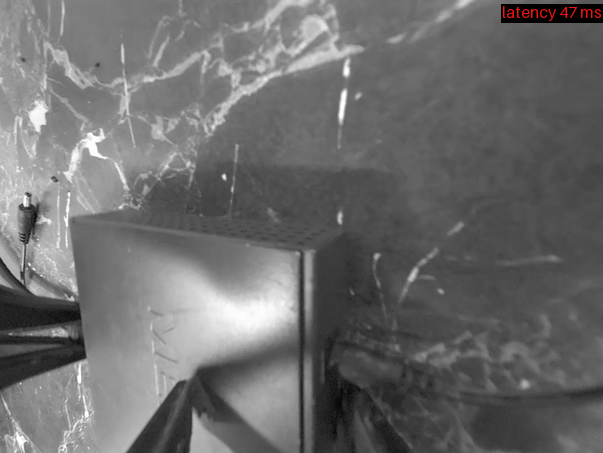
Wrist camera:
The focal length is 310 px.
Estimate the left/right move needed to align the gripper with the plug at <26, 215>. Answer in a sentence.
Taken left-right from the claw, the plug at <26, 215> is located 5.5 inches to the left.
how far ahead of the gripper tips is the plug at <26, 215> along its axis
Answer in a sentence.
In the pointing direction, the distance still to close between the jaws and the plug at <26, 215> is 4.1 inches.
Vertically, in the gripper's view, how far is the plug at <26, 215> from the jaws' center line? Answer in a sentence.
On the wrist cam picture, the plug at <26, 215> is away from where the fingers aim, vertically, by 0.3 inches up.
